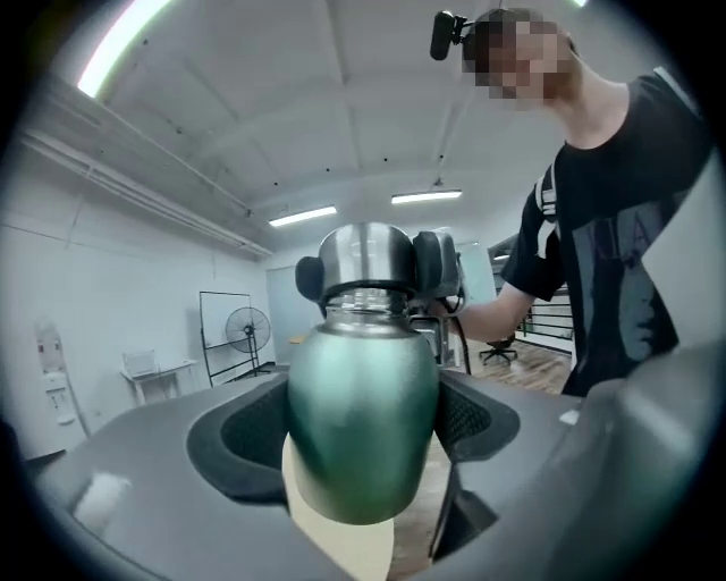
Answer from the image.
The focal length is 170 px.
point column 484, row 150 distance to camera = 88.8 inches.
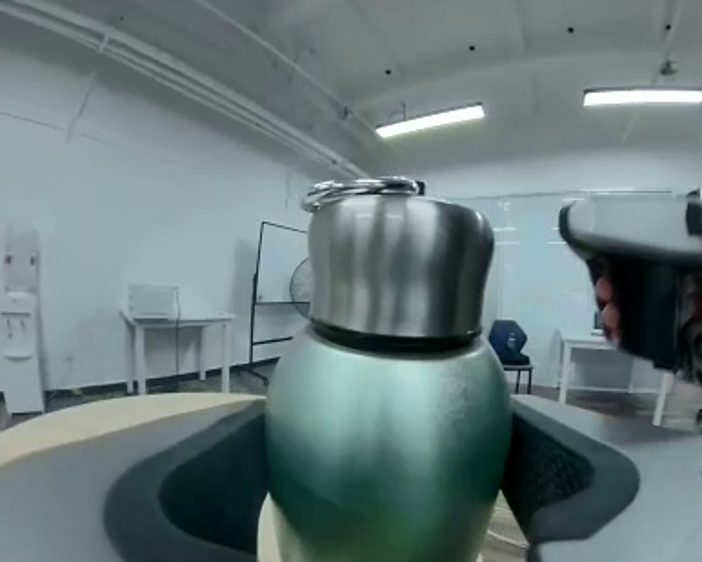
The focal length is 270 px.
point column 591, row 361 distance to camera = 95.5 inches.
